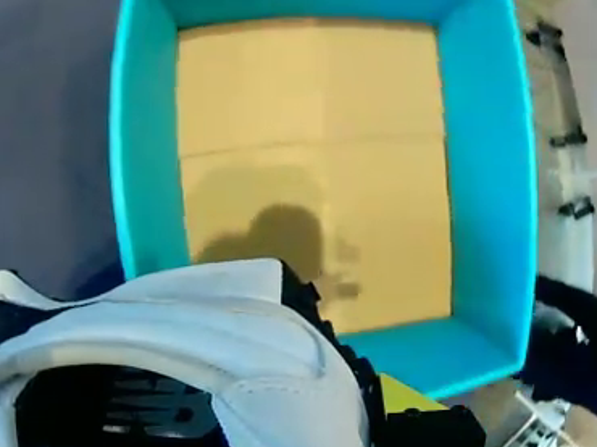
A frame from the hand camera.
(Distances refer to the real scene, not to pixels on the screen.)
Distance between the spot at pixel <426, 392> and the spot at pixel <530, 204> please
17.2 cm.
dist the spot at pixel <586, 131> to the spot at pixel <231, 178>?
150.3 cm.
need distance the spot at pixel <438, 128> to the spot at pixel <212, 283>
31.1 cm.
